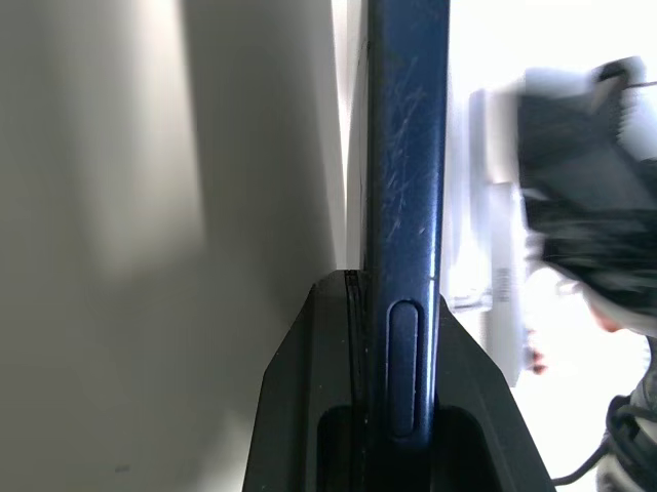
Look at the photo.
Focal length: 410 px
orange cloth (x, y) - Orange cloth not found
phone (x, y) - [408, 205]
